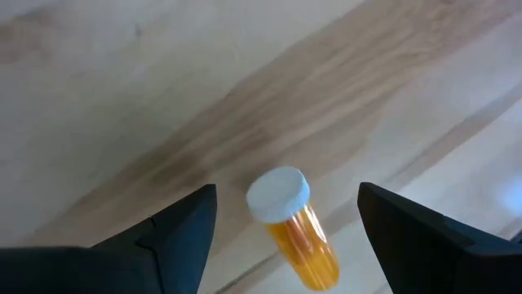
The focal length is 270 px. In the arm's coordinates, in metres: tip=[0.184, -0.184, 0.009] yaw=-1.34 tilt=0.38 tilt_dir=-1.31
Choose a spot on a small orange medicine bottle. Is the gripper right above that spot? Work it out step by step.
Small orange medicine bottle: at (278, 195)
Spot straight below the gripper: (288, 195)
Error right in the image ≈ -0.004 m
Error up in the image ≈ 0.001 m
Image right, in the arm's axes = (cos(yaw), sin(yaw)) = (cos(-1.34), sin(-1.34)) = (0.229, -0.973)
Image up, in the arm's axes = (-sin(yaw), cos(yaw)) = (0.973, 0.229)
Move = error right × image right + error up × image up = -0.004 × (0.229, -0.973) + 0.001 × (0.973, 0.229) = (0.000, 0.004) m
Target = tip + move = (0.184, -0.184) + (0.000, 0.004) = (0.184, -0.180) m
Distance to move = √(0.000² + 0.004²) = 0.004 m
Lined up (within 0.02 m)? 0.004 < 0.02, so yes
